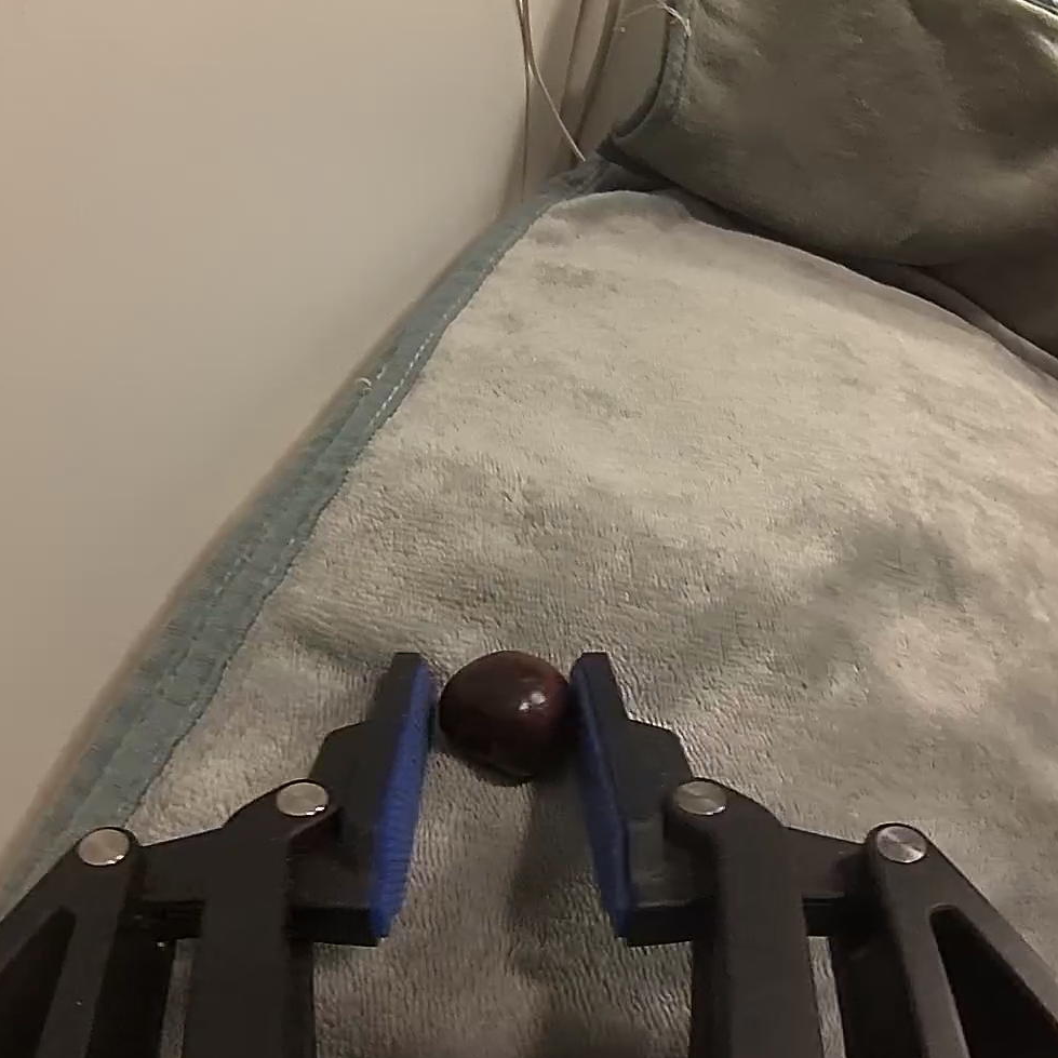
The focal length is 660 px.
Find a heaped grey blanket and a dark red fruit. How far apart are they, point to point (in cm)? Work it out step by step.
Heaped grey blanket: pixel (866, 98), depth: about 25.5 cm
Dark red fruit: pixel (505, 712), depth: about 10.2 cm
Difference across the image: about 30.3 cm
Depth difference = 25.5 - 10.2 = 15.3 cm
Total distance = sqrt(difference across the image^2 + depth difference^2) = sqrt(30.3^2 + 15.3^2) = 33.9 cm
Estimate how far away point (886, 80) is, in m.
0.246
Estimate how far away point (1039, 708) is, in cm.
12.3
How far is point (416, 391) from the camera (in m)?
0.173
